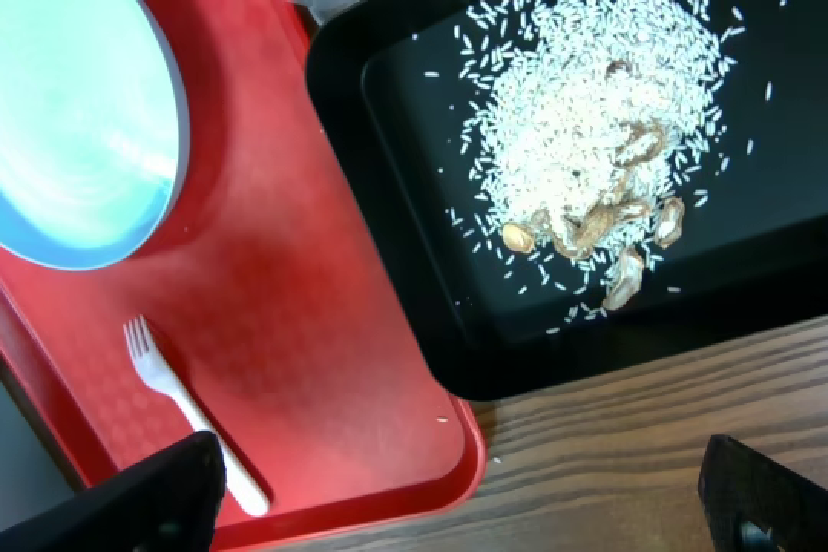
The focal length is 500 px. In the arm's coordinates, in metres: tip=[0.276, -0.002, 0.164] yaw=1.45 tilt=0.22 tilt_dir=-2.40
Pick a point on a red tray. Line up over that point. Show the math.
Red tray: pixel (256, 284)
Where the gripper would land: (519, 252)
Offset right in the image ≈ -0.155 m
Offset up in the image ≈ -0.028 m
Image right, in the arm's axes = (cos(yaw), sin(yaw)) = (cos(1.45), sin(1.45)) = (0.121, 0.993)
Image up, in the arm's axes = (-sin(yaw), cos(yaw)) = (-0.993, 0.121)
Move = offset right × image right + offset up × image up = -0.155 × (0.121, 0.993) + (-0.028) × (-0.993, 0.121) = (0.009, -0.157) m
Goal = tip + move = (0.276, -0.002) + (0.009, -0.157) = (0.285, -0.159) m
Length of the move = √(0.009² + (-0.157)²) = 0.157 m
Already lined up (within 0.02 m)? 0.157 ≥ 0.02, so no
